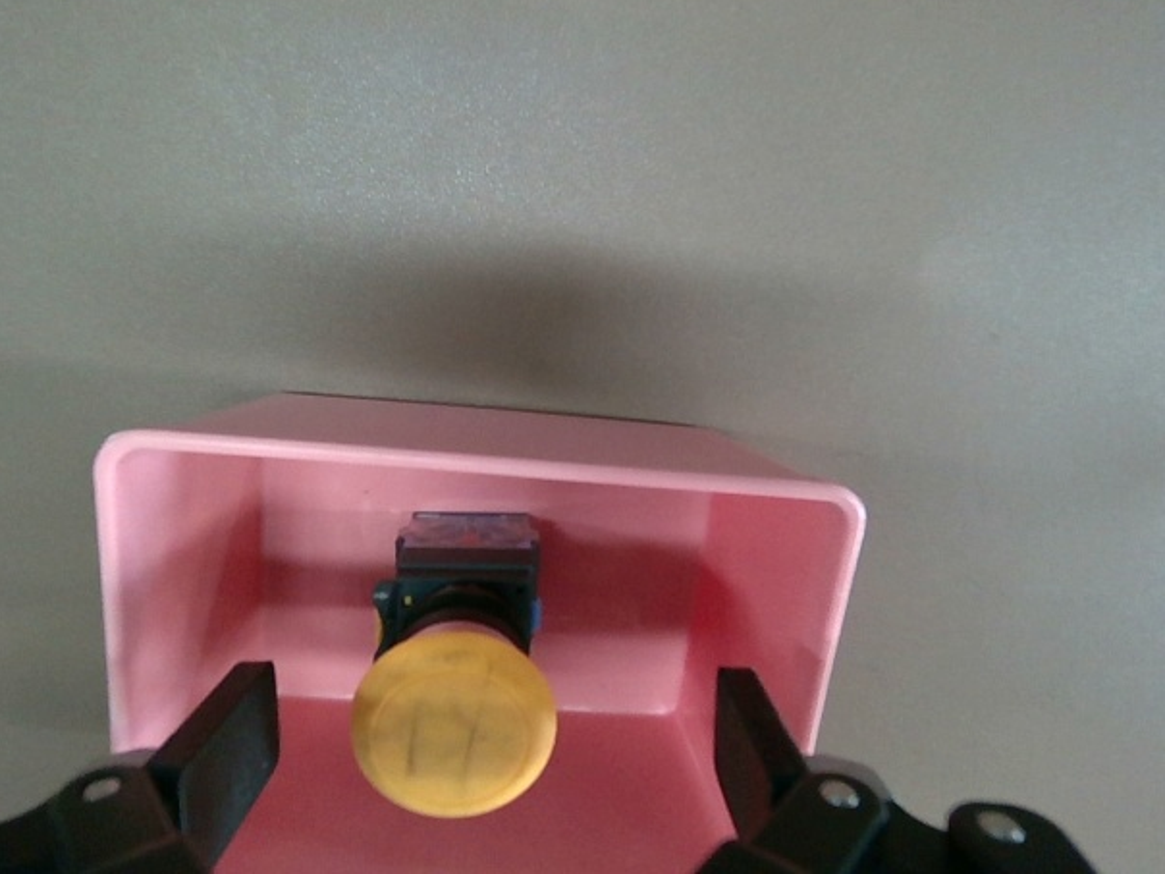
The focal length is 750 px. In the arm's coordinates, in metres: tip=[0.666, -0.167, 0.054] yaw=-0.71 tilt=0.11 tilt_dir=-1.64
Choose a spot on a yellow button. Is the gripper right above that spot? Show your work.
Yellow button: pixel (452, 728)
Going straight down, the gripper lands at: (503, 685)
Gap right in the picture ≈ -0.010 m
Gap up in the picture ≈ 0.009 m (measured in the arm's xy plane; from this camera angle, the point appears below the landing spot)
Picture right, in the arm's axes = (cos(yaw), sin(yaw)) = (cos(-0.71), sin(-0.71)) = (0.758, -0.652)
Picture up, in the arm's axes = (-sin(yaw), cos(yaw)) = (0.652, 0.758)
Move = gap right * picture right + gap up * picture up = -0.010 * (0.758, -0.652) + 0.009 * (0.652, 0.758) = (-0.002, 0.013) m
New position = tip + move = (0.666, -0.167) + (-0.002, 0.013) = (0.664, -0.154) m
Distance to move = sqrt((-0.002)^2 + 0.013^2) = 0.013 m
Lined up (within 0.02 m)? 0.013 < 0.02, so yes
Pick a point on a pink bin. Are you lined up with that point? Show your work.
Pink bin: pixel (471, 458)
Going straight down, the gripper lands at: (503, 685)
Gap right in the picture ≈ -0.004 m
Gap up in the picture ≈ 0.056 m
Picture right, in the arm's axes = (cos(yaw), sin(yaw)) = (cos(-0.71), sin(-0.71)) = (0.758, -0.652)
Picture up, in the arm's axes = (-sin(yaw), cos(yaw)) = (0.652, 0.758)
Move = gap right * picture right + gap up * picture up = -0.004 * (0.758, -0.652) + 0.056 * (0.652, 0.758) = (0.033, 0.045) m
New position = tip + move = (0.666, -0.167) + (0.033, 0.045) = (0.699, -0.122) m
Distance to move = sqrt(0.033^2 + 0.045^2) = 0.056 m
Lined up (within 0.02 m)? 0.056 >= 0.02, so no
